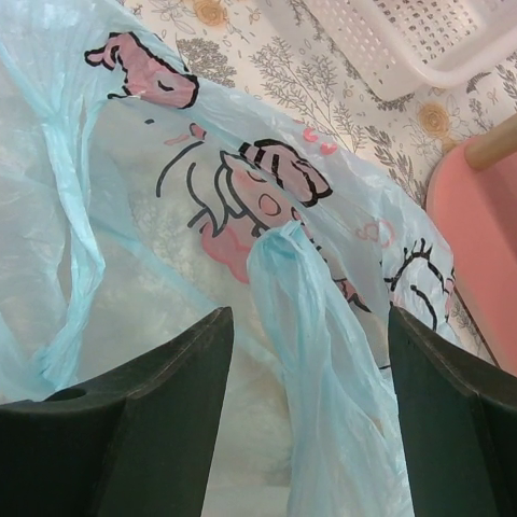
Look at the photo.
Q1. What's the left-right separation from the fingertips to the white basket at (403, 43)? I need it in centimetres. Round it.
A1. right 7

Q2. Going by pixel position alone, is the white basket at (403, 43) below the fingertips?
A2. no

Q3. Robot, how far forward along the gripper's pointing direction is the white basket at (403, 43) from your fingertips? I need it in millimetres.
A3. 264

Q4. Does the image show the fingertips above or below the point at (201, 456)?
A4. above

